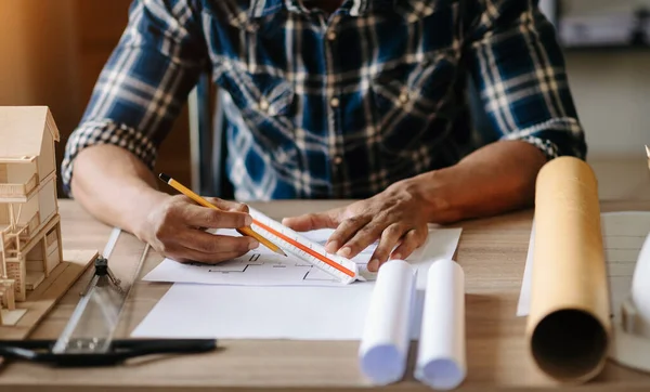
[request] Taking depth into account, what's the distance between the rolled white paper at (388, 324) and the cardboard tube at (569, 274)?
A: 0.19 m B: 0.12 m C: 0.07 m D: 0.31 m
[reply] A
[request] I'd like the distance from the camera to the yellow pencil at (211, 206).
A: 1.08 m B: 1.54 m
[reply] B
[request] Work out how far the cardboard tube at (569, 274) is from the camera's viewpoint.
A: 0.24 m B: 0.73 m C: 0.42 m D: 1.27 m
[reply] D
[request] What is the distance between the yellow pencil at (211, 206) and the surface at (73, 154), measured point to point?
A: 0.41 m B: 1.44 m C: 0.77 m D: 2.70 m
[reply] A
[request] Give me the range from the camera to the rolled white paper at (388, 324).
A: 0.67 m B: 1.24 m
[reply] B
